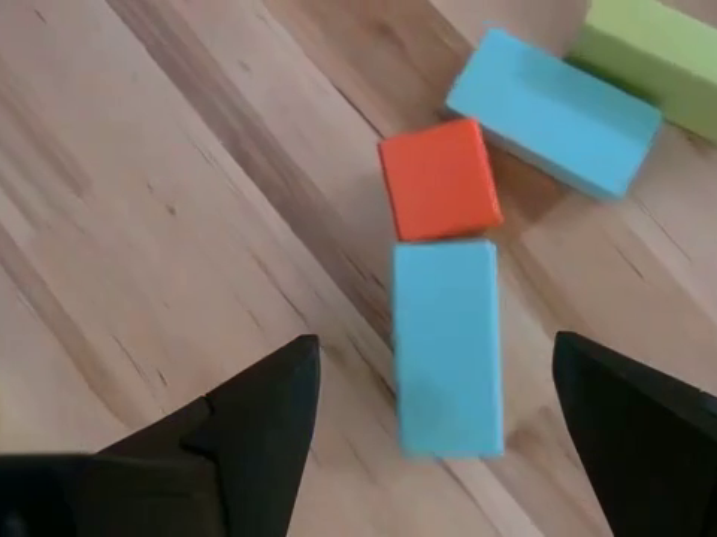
With the gripper at the image centre, which of its sides is less likely to bump the green bar seen at (693, 60), right or left? Answer in JSON.
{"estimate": "left"}

To keep clear of the green bar seen at (693, 60), which way should the gripper head, right or left, from the camera's view? Answer in JSON.
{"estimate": "left"}

